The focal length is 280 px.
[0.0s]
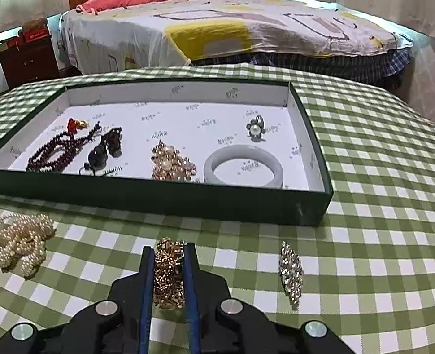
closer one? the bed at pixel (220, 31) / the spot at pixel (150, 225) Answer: The spot at pixel (150, 225)
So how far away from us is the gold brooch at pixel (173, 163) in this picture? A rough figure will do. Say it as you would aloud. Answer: Twenty-three centimetres
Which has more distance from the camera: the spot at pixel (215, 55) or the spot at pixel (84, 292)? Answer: The spot at pixel (215, 55)
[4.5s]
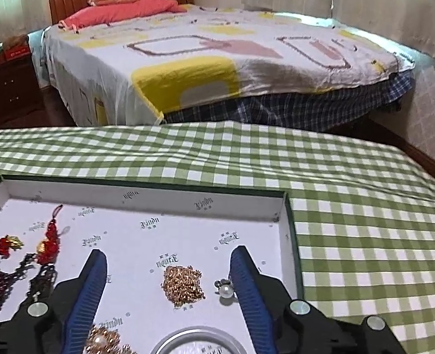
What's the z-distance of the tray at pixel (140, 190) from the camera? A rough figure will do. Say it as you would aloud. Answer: Twenty-six centimetres
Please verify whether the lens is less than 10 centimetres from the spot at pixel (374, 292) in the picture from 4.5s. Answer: No
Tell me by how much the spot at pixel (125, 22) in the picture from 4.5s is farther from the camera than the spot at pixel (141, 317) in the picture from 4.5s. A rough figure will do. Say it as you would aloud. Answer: One hundred twenty-nine centimetres
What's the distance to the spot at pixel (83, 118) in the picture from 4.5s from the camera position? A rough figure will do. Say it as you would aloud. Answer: Eighty-eight centimetres
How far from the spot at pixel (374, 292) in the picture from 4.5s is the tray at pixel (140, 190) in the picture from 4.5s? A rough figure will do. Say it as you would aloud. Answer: Twenty-four centimetres
